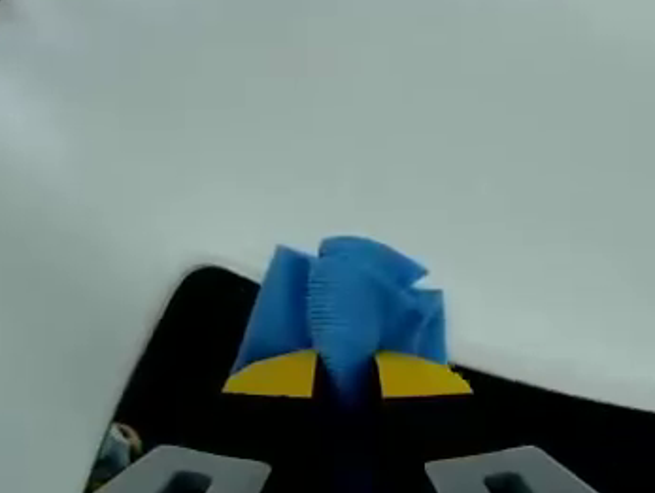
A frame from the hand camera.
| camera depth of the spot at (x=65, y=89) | 216 mm. |
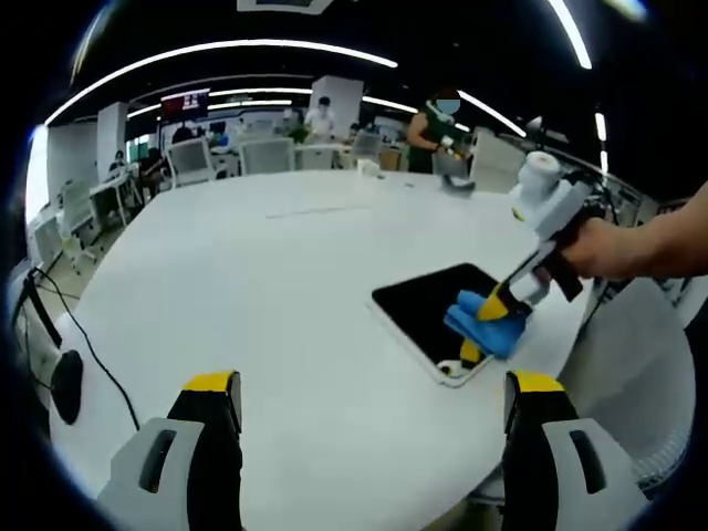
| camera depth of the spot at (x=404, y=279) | 355 mm. |
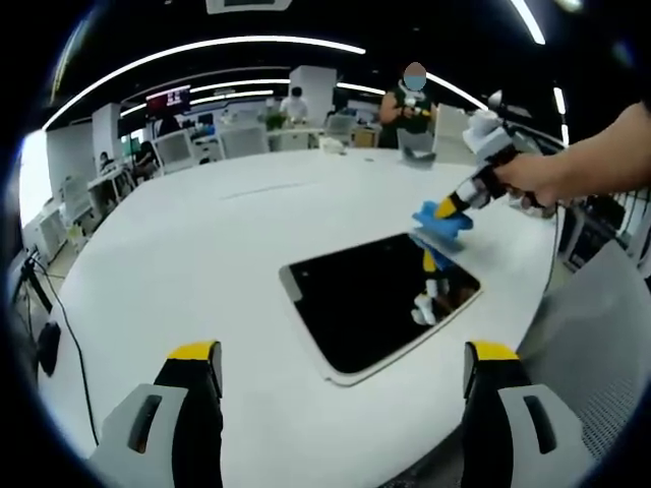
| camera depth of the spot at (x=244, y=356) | 165 mm. |
